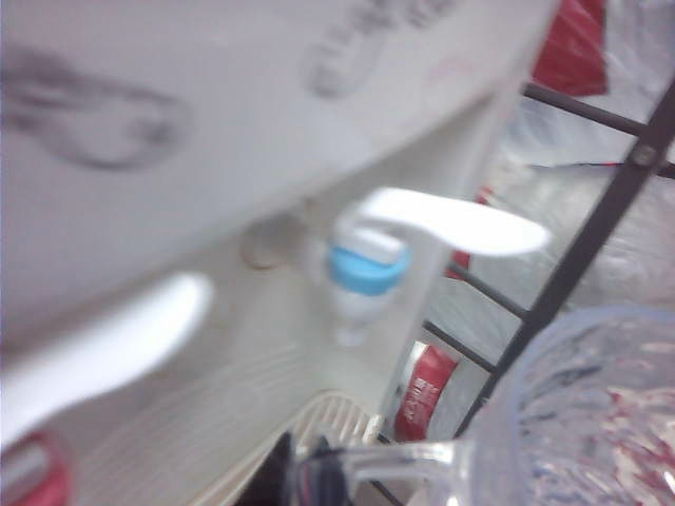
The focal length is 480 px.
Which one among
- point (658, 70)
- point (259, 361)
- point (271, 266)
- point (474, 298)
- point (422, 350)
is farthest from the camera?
point (422, 350)

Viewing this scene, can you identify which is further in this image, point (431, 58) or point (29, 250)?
point (431, 58)

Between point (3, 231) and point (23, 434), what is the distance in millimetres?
36

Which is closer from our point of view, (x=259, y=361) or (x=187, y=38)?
(x=187, y=38)

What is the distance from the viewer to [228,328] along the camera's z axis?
19.1 cm

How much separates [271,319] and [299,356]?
0.052m

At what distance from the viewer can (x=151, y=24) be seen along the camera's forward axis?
60mm

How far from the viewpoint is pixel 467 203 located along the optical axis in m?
0.130

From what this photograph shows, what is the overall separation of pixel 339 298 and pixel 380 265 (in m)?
0.019

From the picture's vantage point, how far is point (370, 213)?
131 mm

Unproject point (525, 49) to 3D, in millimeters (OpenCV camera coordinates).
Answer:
(59, -67, 157)

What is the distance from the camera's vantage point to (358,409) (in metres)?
0.320

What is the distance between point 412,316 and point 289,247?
0.343 feet

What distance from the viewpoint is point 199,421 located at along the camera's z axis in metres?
0.216

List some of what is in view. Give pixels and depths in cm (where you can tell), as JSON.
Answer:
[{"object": "mug", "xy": [597, 421], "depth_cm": 12.6}, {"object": "ribbed drip grille", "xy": [339, 416], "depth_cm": 31.4}, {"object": "blue-ringed cold water outlet", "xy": [366, 270]}, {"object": "red-ringed tap", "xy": [26, 474], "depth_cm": 8.0}]

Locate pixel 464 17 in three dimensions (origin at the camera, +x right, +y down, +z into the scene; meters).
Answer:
(0.028, -0.056, 0.114)

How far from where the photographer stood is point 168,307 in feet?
0.285

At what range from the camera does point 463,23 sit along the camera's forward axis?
116 millimetres
